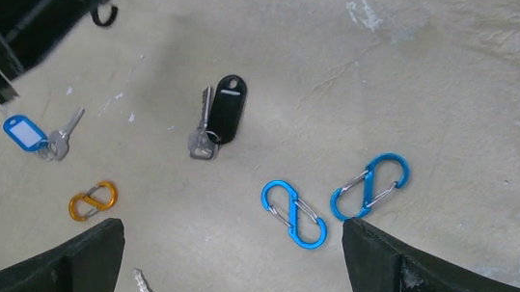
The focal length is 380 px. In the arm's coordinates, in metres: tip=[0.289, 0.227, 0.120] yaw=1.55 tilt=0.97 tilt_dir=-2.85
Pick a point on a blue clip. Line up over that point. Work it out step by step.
Blue clip: at (296, 203)
Going straight down, the gripper lands at: (298, 211)
Offset right in the image ≈ -0.002 m
Offset up in the image ≈ 0.005 m
Image right, in the arm's axes = (cos(yaw), sin(yaw)) = (cos(1.55), sin(1.55)) = (0.021, 1.000)
Image up, in the arm's axes = (-sin(yaw), cos(yaw)) = (-1.000, 0.021)
Move = offset right × image right + offset up × image up = -0.002 × (0.021, 1.000) + 0.005 × (-1.000, 0.021) = (-0.005, -0.002) m
New position = tip + move = (0.289, 0.227) + (-0.005, -0.002) = (0.284, 0.225) m
Distance to move = √((-0.005)² + (-0.002)²) = 0.005 m
Lined up to begin with (within 0.02 m)? 0.005 < 0.02, so yes
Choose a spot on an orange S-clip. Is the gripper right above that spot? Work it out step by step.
Orange S-clip: at (98, 206)
Going straight down, the gripper lands at: (298, 211)
Offset right in the image ≈ -0.167 m
Offset up in the image ≈ 0.001 m
Image right, in the arm's axes = (cos(yaw), sin(yaw)) = (cos(1.55), sin(1.55)) = (0.021, 1.000)
Image up, in the arm's axes = (-sin(yaw), cos(yaw)) = (-1.000, 0.021)
Move = offset right × image right + offset up × image up = -0.167 × (0.021, 1.000) + 0.001 × (-1.000, 0.021) = (-0.005, -0.167) m
New position = tip + move = (0.289, 0.227) + (-0.005, -0.167) = (0.284, 0.060) m
Distance to move = √((-0.005)² + (-0.167)²) = 0.167 m
Lined up (within 0.02 m)? 0.167 ≥ 0.02, so no
